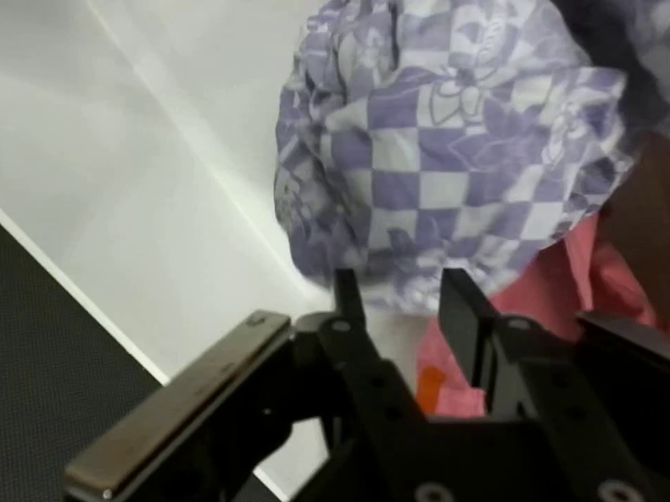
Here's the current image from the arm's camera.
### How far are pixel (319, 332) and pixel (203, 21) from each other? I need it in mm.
278 millimeters

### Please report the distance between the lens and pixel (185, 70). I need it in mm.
349 millimeters

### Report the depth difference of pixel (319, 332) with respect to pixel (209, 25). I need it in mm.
-205 millimeters

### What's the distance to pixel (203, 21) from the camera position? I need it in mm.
330 millimeters

